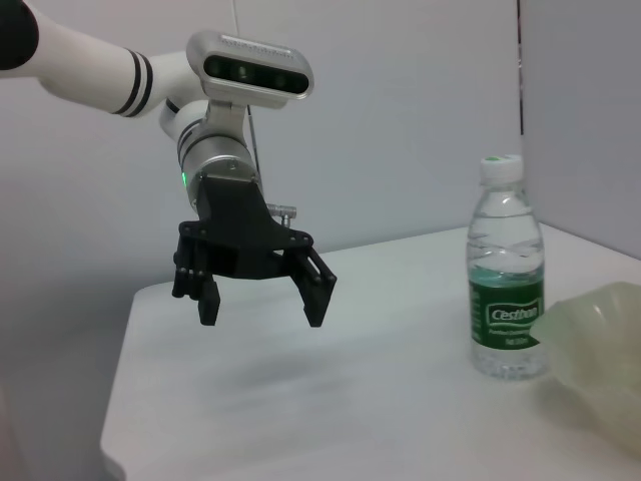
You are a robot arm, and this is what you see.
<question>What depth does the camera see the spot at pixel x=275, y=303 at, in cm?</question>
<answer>72.9 centimeters.</answer>
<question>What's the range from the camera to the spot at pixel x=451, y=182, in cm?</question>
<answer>93.2 centimeters.</answer>
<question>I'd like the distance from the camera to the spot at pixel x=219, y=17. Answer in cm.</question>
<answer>79.5 centimeters.</answer>
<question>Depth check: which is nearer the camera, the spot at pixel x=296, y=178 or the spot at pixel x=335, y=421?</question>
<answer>The spot at pixel x=335, y=421.</answer>
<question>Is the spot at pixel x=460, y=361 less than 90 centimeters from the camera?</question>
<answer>Yes.</answer>
